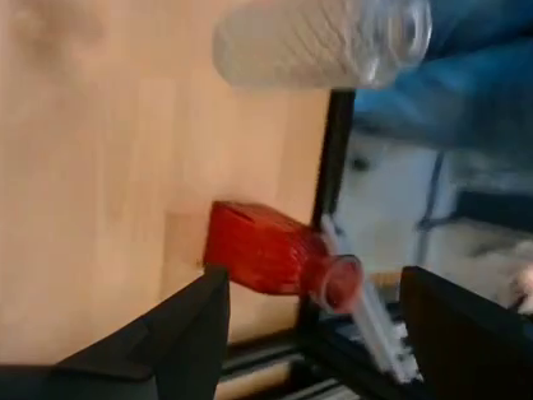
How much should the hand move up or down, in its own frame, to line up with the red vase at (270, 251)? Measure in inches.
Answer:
2.5 down
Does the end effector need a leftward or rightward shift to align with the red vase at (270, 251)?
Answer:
left
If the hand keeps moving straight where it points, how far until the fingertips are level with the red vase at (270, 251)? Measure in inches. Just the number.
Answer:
6.0
